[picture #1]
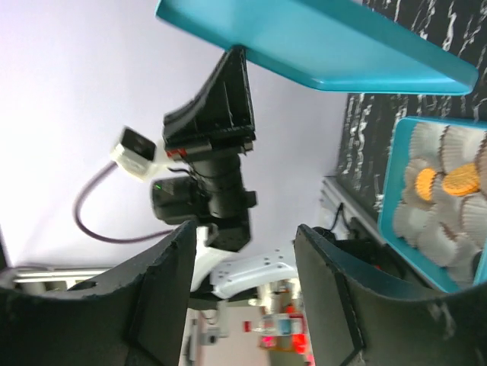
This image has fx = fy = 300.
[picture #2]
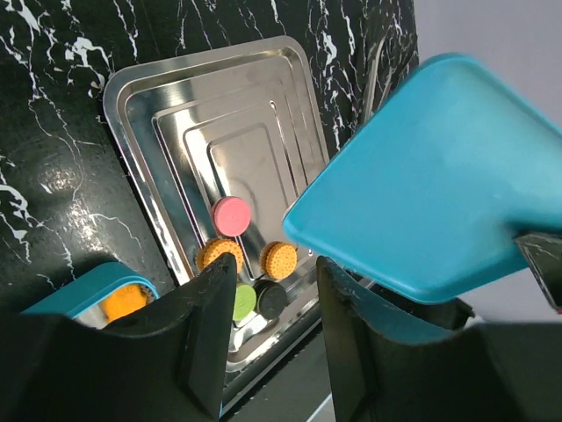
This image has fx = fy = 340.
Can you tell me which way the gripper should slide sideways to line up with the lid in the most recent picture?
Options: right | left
right
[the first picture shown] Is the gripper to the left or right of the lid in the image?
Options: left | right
left
